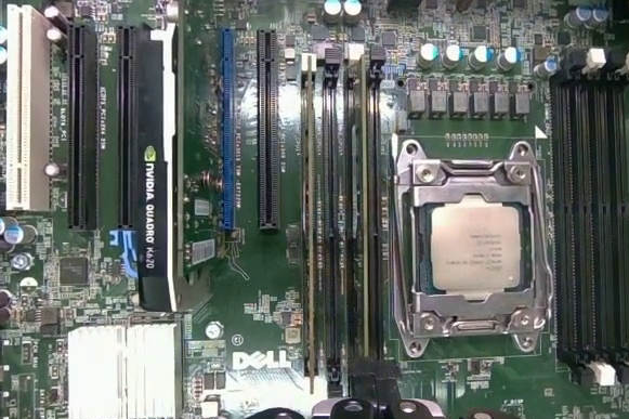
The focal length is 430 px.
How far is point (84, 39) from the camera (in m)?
0.18
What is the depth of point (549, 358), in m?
0.21
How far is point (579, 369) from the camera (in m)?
0.20
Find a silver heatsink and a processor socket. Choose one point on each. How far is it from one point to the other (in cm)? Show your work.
Silver heatsink: pixel (119, 376), depth ≈ 18.1 cm
Processor socket: pixel (475, 246), depth ≈ 20.1 cm
Offset in the image plane ≈ 16.7 cm
Depth offset = 20.1 - 18.1 = 2.0 cm
Distance = √(offset in the image plane² + depth offset²) = √(16.7² + 2.0²) = 16.8 cm
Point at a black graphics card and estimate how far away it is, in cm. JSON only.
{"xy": [157, 186], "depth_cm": 12.7}
